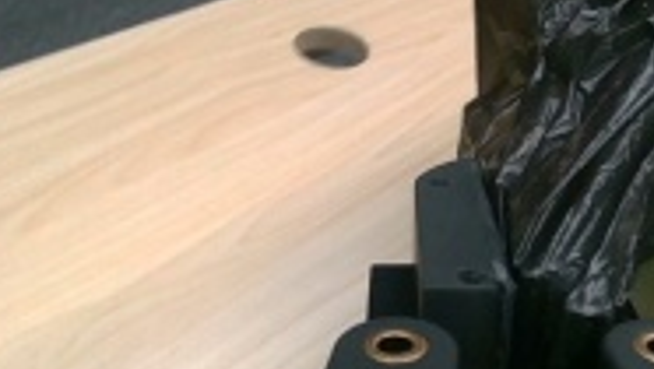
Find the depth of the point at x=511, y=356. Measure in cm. Roughly 8.2 centimeters
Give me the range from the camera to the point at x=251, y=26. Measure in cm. Roughly 51.6 centimeters
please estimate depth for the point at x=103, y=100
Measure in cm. Roughly 44.1 centimeters
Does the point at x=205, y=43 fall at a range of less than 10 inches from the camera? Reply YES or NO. NO
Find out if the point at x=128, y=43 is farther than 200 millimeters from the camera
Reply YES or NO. YES
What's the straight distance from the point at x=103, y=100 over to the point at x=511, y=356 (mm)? Roughly 391 millimeters
